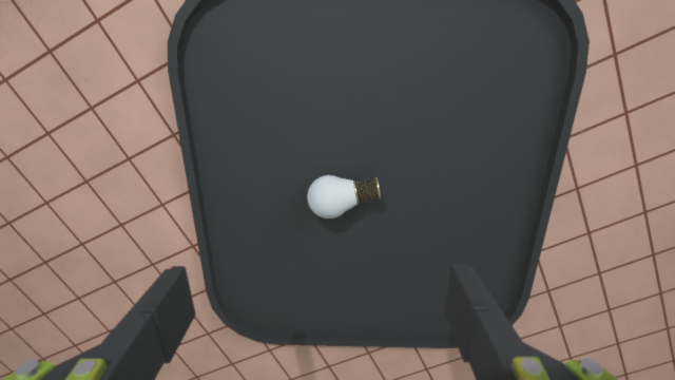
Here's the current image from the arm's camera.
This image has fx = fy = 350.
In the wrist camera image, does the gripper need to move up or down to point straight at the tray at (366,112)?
Needs to go up.

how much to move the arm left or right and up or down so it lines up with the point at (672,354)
It needs 0.312 meters to the right and 0.172 meters down.

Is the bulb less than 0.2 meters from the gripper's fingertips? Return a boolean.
True

